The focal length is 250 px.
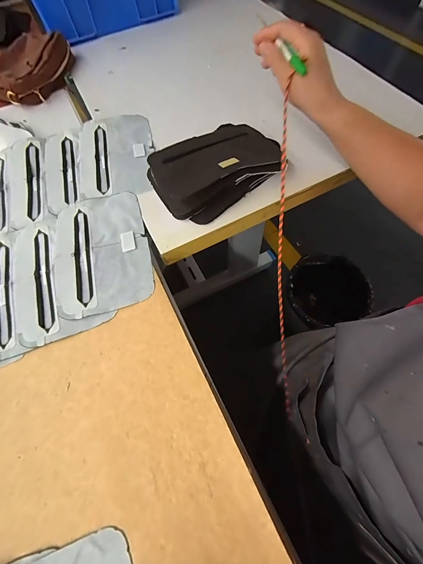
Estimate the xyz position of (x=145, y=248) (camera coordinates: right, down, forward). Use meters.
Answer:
(-0.094, -0.048, 0.362)

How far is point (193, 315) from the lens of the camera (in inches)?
41.68

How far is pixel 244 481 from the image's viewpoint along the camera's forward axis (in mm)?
242

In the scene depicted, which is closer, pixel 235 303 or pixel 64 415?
pixel 64 415

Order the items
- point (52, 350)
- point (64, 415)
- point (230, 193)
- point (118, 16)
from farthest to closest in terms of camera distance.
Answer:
point (118, 16) → point (230, 193) → point (52, 350) → point (64, 415)

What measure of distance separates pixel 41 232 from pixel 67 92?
38.0 centimetres

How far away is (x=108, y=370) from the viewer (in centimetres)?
29.8

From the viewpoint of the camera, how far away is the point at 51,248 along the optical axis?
369mm

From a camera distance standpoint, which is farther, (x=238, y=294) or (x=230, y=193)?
(x=238, y=294)

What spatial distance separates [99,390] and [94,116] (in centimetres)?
51.4

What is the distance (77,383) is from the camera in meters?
0.29

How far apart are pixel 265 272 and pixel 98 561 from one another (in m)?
0.99

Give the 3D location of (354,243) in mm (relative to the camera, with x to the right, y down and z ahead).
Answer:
(530, -140, 934)

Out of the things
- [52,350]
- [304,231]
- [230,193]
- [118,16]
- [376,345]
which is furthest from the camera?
[304,231]

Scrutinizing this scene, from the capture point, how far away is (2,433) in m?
0.28

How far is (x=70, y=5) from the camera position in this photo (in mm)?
567

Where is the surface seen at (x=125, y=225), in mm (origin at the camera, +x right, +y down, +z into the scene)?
(-130, -86, 382)

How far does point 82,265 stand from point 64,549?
0.30 metres

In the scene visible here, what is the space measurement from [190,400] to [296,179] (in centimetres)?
35.6

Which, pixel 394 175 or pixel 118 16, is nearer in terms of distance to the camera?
pixel 394 175

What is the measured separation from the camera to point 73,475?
0.849 ft

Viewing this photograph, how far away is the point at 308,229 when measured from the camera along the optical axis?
0.97 meters

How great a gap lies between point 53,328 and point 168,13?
0.82 metres
